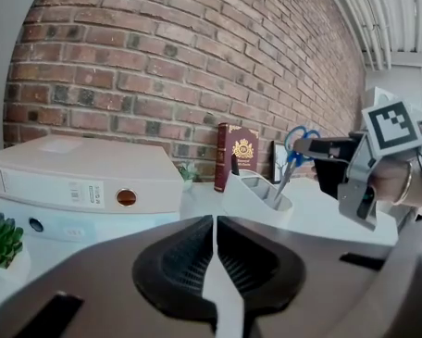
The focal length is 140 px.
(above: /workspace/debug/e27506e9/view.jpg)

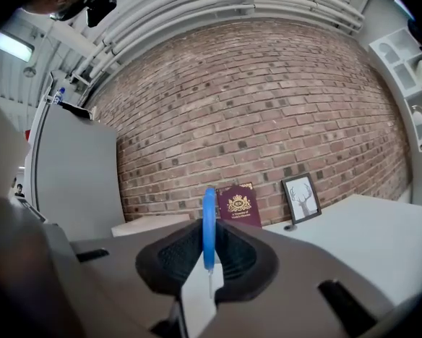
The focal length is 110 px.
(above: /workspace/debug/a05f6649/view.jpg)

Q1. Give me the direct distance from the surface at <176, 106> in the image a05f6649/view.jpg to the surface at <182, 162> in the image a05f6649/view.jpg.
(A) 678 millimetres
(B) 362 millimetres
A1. B

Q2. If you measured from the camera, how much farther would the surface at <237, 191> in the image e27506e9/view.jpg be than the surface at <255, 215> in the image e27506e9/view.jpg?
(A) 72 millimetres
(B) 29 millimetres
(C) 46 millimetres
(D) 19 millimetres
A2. C

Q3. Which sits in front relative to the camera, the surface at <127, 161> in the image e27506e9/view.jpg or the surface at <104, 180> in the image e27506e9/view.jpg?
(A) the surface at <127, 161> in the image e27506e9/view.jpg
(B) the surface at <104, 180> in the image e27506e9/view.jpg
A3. B

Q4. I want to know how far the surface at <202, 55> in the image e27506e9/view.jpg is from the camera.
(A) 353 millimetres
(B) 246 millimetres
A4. A

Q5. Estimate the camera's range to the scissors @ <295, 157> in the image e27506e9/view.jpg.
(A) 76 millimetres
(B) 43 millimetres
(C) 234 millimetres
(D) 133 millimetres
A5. C

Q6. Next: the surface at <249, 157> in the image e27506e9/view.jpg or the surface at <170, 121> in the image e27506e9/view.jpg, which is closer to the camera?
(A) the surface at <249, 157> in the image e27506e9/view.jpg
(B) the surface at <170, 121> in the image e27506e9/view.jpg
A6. B

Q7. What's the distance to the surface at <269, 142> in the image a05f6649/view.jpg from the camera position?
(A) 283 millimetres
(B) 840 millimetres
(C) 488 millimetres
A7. C

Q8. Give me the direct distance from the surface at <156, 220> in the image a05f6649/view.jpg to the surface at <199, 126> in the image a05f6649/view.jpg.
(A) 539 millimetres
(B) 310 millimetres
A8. A

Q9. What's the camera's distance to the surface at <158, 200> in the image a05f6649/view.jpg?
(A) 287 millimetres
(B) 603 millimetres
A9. B

